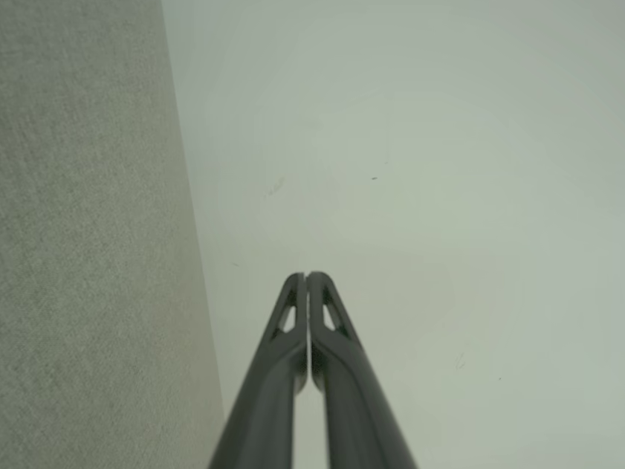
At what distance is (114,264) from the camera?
22.1 centimetres

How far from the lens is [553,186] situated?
604mm

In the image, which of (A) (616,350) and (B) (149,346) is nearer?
(B) (149,346)

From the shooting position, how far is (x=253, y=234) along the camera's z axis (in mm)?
656

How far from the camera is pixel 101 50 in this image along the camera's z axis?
20.1 centimetres

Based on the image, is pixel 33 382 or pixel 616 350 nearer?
pixel 33 382

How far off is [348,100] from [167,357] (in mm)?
417

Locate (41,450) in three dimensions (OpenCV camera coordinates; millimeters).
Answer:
(-127, 102, 164)

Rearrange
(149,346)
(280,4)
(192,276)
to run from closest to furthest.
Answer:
(149,346), (192,276), (280,4)

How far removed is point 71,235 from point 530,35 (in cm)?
58.4

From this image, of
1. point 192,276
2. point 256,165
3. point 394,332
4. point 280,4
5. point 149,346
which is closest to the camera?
point 149,346

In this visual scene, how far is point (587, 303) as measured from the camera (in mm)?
667

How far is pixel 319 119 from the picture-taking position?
0.55 meters

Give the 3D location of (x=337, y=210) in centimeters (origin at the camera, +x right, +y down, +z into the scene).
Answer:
(4.1, -4.1, 63.0)

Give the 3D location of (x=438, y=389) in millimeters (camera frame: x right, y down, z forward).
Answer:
(266, 331, 792)

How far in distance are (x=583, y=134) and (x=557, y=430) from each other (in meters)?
0.65

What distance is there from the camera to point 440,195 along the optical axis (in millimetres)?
615

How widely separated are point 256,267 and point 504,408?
1.993ft

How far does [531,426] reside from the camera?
0.81 metres

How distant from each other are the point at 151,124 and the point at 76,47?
9.5 cm

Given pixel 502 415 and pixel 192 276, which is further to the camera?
pixel 502 415

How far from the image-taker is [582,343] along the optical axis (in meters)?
0.70

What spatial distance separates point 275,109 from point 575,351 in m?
0.71
